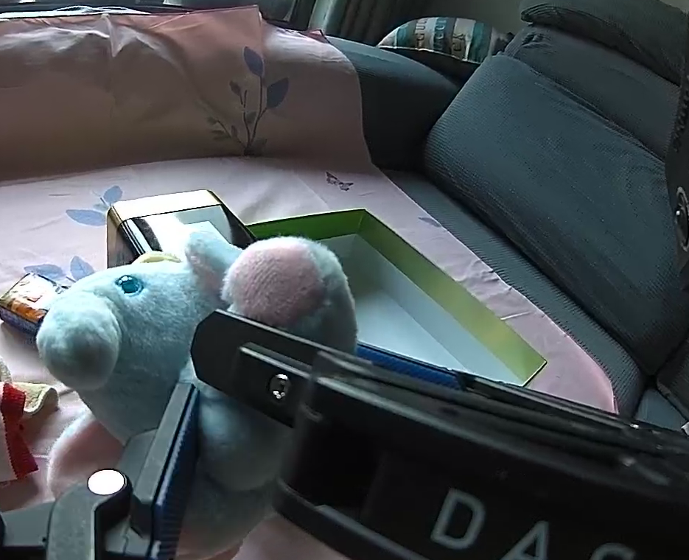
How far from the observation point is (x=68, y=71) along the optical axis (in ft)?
1.63

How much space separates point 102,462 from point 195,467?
54mm

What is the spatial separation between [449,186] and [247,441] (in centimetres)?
89.5

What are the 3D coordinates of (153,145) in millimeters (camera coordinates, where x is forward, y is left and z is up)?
(610, 279, 203)

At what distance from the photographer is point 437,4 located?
134.6 cm

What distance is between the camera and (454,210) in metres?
0.88

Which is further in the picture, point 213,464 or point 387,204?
point 387,204

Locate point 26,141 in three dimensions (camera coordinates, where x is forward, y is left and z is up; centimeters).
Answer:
(48.0, 42.3, 19.4)

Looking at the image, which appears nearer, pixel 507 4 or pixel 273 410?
pixel 273 410

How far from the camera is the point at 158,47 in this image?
1.935 ft

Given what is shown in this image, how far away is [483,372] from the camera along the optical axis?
449mm

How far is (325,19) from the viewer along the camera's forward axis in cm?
125.0

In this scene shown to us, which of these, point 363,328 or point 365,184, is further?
point 365,184

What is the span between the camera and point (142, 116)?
0.59 metres

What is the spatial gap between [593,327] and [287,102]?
0.66 meters

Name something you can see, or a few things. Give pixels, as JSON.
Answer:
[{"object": "blue plush mouse", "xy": [193, 317]}]

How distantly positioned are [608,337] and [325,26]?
3.790 ft

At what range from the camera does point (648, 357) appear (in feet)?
2.26
